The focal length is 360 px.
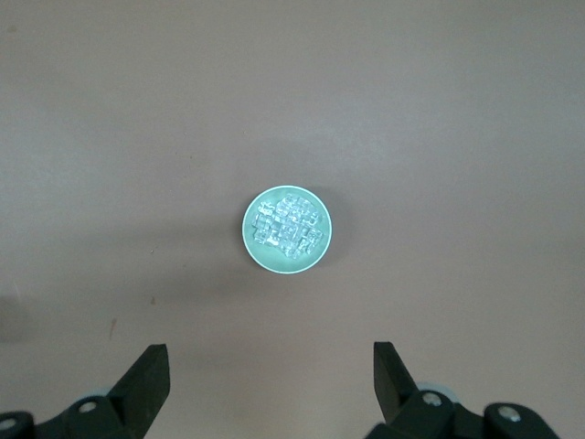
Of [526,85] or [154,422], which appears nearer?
[526,85]

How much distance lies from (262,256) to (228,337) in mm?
168

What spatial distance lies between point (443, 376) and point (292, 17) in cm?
65.5

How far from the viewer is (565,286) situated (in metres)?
0.60

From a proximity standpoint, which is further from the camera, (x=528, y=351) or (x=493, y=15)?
(x=528, y=351)

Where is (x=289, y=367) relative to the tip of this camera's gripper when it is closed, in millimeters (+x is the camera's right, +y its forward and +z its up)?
(2, 454, -196)

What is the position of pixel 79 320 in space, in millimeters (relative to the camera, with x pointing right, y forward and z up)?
(-368, 601, -171)

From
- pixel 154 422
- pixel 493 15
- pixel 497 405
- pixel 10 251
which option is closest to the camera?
pixel 497 405

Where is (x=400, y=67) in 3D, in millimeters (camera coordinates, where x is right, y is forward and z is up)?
(168, 556, 243)

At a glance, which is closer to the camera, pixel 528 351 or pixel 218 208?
pixel 218 208

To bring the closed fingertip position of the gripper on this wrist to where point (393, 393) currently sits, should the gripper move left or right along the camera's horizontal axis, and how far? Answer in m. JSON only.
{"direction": "right", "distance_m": 0.044}

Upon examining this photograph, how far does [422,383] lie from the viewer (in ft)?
2.05

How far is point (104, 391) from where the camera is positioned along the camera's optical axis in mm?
619

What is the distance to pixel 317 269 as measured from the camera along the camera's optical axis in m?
0.59

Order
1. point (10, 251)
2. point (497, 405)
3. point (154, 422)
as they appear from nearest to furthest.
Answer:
1. point (497, 405)
2. point (10, 251)
3. point (154, 422)

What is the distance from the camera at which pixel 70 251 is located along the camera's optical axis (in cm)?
58.6

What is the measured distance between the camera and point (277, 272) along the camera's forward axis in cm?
54.5

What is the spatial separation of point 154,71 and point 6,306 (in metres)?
0.47

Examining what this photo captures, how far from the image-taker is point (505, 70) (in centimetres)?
55.9

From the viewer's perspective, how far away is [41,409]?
0.62 metres

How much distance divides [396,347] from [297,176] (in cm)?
34.4

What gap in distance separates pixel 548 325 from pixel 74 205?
83.5 centimetres

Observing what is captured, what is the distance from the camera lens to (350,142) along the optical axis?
0.57 m

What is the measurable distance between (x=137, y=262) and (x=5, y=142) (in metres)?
0.28

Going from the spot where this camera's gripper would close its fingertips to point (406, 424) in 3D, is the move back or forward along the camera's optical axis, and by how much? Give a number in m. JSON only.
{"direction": "back", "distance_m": 0.071}

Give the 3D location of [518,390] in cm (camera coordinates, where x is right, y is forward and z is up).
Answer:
(40.3, 63.0, -30.4)

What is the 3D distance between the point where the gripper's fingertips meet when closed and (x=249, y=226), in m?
0.39
